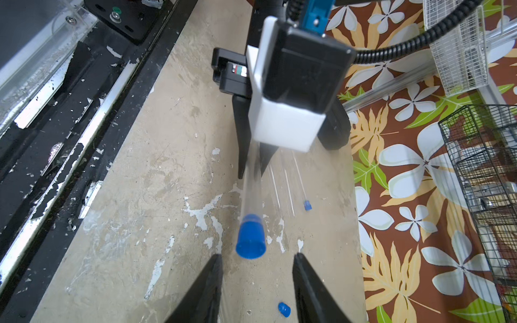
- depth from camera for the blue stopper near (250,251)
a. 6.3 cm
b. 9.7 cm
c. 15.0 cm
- b
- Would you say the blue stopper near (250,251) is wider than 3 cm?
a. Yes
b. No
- b
